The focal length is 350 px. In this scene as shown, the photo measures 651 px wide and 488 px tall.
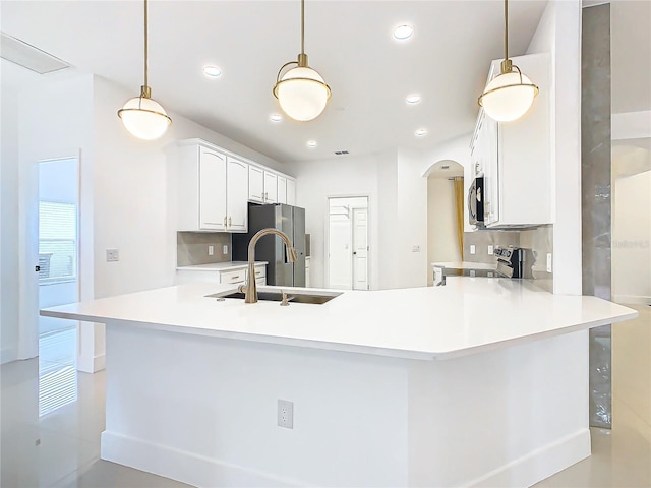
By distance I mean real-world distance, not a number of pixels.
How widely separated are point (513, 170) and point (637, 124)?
3.90m

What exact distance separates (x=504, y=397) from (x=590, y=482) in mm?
640

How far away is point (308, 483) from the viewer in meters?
1.51

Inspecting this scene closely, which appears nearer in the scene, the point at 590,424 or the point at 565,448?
the point at 565,448

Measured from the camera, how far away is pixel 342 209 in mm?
8023

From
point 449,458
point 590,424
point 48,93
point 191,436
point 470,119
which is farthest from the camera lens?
point 470,119

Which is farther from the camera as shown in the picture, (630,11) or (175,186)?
(175,186)

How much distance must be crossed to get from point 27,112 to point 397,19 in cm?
360

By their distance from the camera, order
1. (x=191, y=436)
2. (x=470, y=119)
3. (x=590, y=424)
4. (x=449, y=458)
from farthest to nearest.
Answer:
(x=470, y=119) > (x=590, y=424) > (x=191, y=436) > (x=449, y=458)

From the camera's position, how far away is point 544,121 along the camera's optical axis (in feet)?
6.95

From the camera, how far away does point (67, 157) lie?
3252mm

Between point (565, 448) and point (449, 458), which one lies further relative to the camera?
point (565, 448)

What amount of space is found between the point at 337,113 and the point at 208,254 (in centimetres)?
246

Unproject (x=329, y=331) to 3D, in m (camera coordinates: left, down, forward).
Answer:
(-0.01, 0.33, 1.31)

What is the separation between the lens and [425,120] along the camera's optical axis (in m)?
4.40

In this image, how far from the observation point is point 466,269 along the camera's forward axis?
3.84 metres

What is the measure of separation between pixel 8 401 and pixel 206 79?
302 cm

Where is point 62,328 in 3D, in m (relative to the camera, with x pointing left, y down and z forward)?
(3.64, 1.18, 4.88)

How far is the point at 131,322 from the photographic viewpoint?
150cm

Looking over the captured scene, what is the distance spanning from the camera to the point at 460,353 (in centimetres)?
109

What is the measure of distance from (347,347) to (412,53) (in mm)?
2561

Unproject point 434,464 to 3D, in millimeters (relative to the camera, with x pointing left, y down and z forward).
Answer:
(-444, 894, 1431)

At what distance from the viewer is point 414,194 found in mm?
5891
